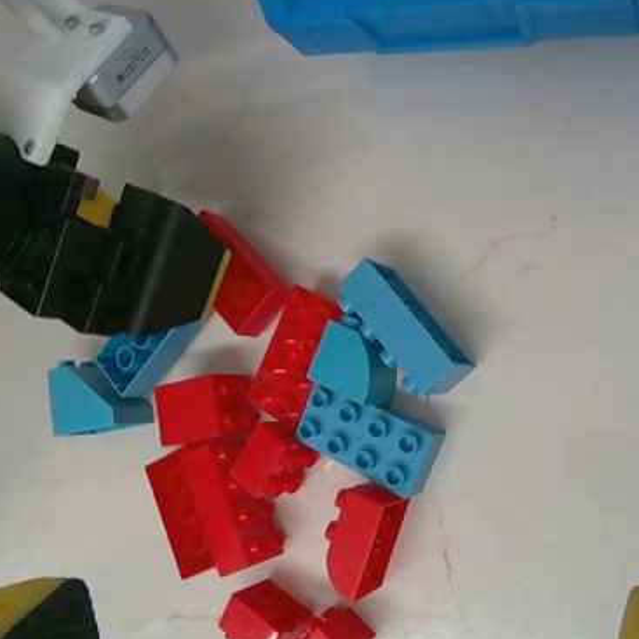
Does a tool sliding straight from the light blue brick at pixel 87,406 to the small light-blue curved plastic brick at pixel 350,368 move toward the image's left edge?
no

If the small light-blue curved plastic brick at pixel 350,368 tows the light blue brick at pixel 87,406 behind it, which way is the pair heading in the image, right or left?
right

